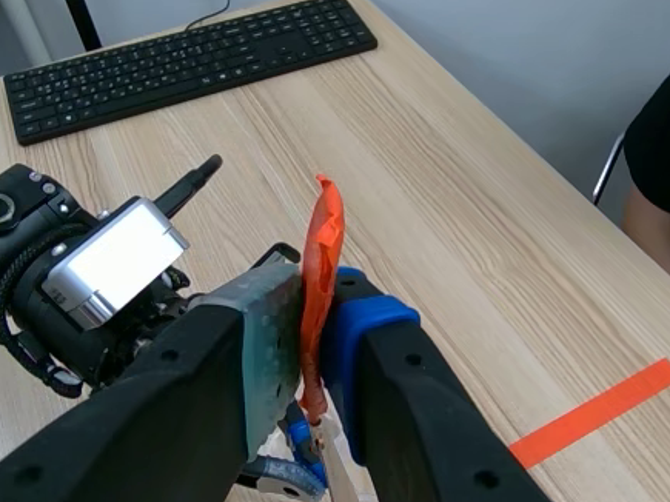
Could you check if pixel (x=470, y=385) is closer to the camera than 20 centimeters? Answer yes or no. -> No
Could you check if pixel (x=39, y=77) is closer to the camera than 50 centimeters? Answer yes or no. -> No
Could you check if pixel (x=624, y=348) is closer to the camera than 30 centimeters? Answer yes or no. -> No
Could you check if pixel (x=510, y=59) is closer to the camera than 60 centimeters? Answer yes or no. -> No
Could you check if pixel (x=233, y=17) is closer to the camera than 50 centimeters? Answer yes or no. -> No
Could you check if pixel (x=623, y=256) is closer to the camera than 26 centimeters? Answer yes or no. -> No
